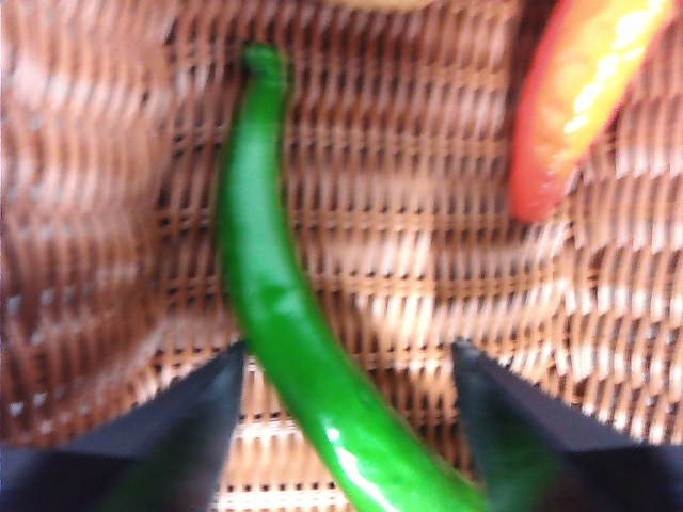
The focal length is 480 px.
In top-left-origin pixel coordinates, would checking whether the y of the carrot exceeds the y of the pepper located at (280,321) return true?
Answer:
no
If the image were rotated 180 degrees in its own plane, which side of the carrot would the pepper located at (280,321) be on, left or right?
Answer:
right
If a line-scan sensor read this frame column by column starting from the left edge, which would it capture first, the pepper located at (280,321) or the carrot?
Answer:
the pepper
